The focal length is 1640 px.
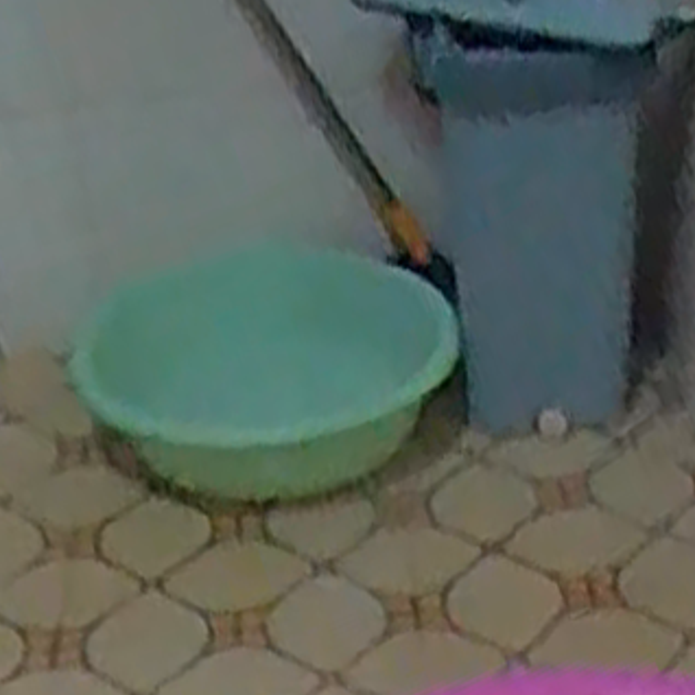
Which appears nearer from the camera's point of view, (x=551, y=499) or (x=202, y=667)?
(x=202, y=667)

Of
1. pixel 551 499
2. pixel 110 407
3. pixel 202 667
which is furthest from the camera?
pixel 110 407

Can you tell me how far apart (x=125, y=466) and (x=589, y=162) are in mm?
483

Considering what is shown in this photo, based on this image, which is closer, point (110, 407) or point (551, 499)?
point (551, 499)

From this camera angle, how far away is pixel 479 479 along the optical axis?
1431mm

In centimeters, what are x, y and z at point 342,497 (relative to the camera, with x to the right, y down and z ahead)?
(-0.4, 13.1, 143.7)

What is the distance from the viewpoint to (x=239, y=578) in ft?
4.569

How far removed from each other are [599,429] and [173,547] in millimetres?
408

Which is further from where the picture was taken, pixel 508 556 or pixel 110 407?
pixel 110 407

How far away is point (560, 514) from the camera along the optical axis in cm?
139.5

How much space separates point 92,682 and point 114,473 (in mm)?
240

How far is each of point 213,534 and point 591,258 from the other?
40.8cm

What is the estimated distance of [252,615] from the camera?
1347mm

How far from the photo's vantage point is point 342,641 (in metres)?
1.347

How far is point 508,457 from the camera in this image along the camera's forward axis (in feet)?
4.940

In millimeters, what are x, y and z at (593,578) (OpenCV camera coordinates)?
(198, 187, 1312)

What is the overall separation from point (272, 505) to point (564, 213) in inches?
14.23

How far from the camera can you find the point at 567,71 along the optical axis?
1325mm

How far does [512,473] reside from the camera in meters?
1.488

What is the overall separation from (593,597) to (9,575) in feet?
1.596

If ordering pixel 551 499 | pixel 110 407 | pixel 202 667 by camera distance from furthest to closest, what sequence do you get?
pixel 110 407, pixel 551 499, pixel 202 667

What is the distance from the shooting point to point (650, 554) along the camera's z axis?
4.371ft

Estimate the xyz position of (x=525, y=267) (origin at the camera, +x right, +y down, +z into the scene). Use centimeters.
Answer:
(15.7, -7.0, 143.9)
